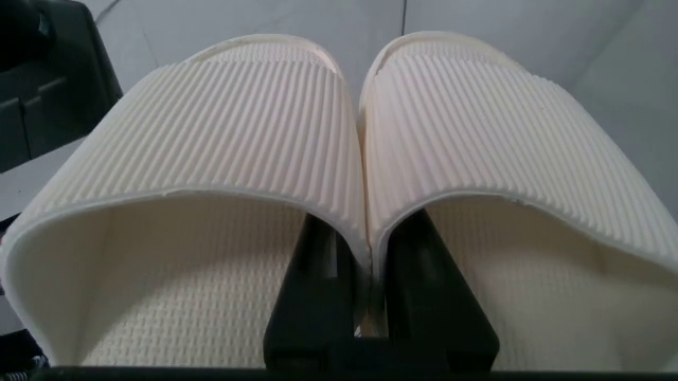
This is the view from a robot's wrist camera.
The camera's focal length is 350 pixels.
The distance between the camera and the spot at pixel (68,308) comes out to 11.0 centimeters.
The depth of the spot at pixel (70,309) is 11.0 centimeters.
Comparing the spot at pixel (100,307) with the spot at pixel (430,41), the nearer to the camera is the spot at pixel (100,307).
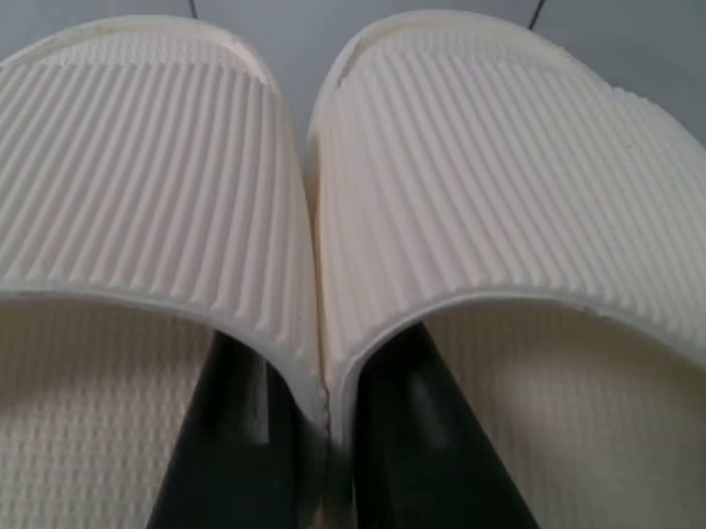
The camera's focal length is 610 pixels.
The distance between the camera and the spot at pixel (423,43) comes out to 16.4 centimeters.
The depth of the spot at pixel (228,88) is 13.6 centimeters.
